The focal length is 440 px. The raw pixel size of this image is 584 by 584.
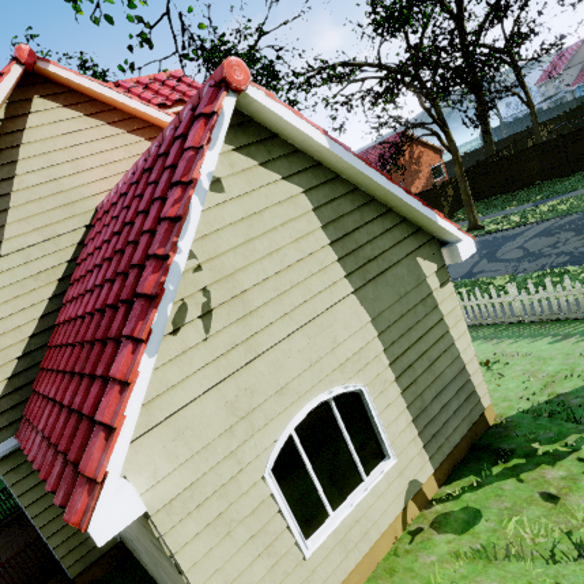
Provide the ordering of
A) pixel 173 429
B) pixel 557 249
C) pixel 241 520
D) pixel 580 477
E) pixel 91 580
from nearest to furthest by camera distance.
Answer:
1. pixel 173 429
2. pixel 241 520
3. pixel 580 477
4. pixel 91 580
5. pixel 557 249

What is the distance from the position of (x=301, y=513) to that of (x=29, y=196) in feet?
24.6

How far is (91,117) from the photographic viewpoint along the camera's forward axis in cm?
920

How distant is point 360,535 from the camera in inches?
224

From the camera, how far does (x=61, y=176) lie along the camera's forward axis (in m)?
8.65

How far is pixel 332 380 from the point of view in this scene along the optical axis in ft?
18.8

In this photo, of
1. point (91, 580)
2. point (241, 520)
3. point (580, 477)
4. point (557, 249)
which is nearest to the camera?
point (241, 520)

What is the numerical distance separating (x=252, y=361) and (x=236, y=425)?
2.49ft

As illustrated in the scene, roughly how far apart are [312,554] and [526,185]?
29.4 meters

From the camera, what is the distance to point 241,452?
4755 millimetres

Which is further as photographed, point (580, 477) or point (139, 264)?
point (580, 477)

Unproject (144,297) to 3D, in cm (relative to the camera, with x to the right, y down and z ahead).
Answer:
(-144, 7, 418)

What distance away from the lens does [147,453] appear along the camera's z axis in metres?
4.12

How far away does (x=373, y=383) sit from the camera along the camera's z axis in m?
6.22

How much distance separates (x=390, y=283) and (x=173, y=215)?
3.54 metres

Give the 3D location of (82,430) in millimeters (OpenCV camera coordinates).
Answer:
(-2145, 1420, 4182)

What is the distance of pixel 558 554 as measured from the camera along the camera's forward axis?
16.8ft

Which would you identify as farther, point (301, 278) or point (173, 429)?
point (301, 278)

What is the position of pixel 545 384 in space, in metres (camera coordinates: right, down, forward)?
(4.85, 1.83, 8.58)

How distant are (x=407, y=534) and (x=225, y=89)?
6382 millimetres

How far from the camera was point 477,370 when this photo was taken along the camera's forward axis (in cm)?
788

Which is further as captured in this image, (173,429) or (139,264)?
(139,264)

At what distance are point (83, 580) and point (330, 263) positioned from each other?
7.83 meters
